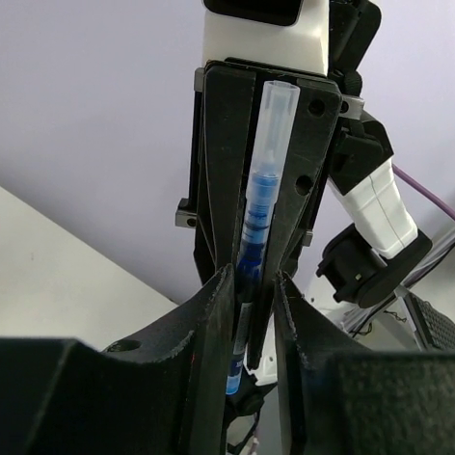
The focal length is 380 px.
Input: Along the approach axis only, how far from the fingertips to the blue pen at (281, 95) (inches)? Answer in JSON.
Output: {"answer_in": 1.1}
